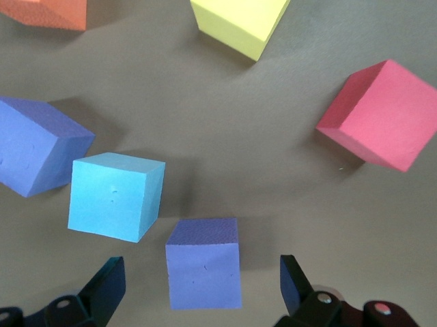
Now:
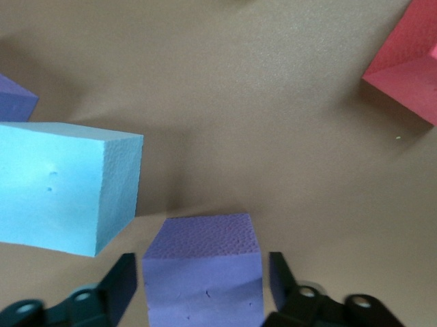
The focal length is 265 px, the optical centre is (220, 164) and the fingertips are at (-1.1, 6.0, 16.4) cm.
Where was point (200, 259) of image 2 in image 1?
[201, 246]
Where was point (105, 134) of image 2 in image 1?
[142, 164]
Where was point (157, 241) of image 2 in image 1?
[174, 234]
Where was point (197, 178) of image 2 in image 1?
[201, 193]
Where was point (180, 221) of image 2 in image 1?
[189, 222]
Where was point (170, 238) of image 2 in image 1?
[182, 233]
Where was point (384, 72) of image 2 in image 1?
[326, 129]
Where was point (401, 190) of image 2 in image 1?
[343, 204]
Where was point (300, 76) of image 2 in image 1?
[273, 125]
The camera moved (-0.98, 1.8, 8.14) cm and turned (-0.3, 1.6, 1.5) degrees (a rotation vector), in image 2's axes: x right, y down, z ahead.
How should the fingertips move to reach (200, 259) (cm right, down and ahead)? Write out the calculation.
Match in image 1: (201, 246)
Lens distortion: small
Without the rotation = (201, 246) rotated by (0.3, -1.6, -1.5) degrees = (196, 245)
Parallax in y = 245 - 259 = -14 px
Pixels from centre = 245 - 164 = 81 px
Depth = (focal length × move down - pixels from centre × move ahead) / parallax = (265 × 1.8 - 81 × 8.14) / (-14) = (477 - 659.34) / (-14) = -182.34 / (-14) = 13.0 cm
Right of the camera = (x - centre x) × depth / focal length = (200 - 220) × 13.0 / 265 = -1.0 cm
Down from the camera = (y - centre y) × depth / focal length = (259 - 164) × 13.0 / 265 = 4.7 cm
From the fingertips = (right, down, depth) - fingertips = (-1.0, 4.7, 13.0) - (-1.1, 6.0, 16.4) = (0.1, -1.3, -3.4) cm
If I closed now, would that point be between the fingertips? maybe
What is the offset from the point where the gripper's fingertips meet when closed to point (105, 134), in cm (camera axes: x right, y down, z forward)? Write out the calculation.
Match in image 1: (142, 164)
Lens distortion: small
Without the rotation = (142, 164) rotated by (0.3, -1.6, -1.5) degrees = (134, 165)
Parallax in y = 165 - 134 = 31 px
Pixels from centre = 165 - 164 = 1 px
Depth = (focal length × move down - pixels from centre × move ahead) / parallax = (265 × 1.8 - 1 × 8.14) / 31 = (477 - 8.14) / 31 = 468.86 / 31 = 15.1 cm
Right of the camera = (x - centre x) × depth / focal length = (105 - 220) × 15.1 / 265 = -6.6 cm
Down from the camera = (y - centre y) × depth / focal length = (134 - 164) × 15.1 / 265 = -1.7 cm
From the fingertips = (right, down, depth) - fingertips = (-6.6, -1.7, 15.1) - (-1.1, 6.0, 16.4) = (-5.5, -7.7, -1.3) cm
If I closed now, would that point be between the fingertips? no
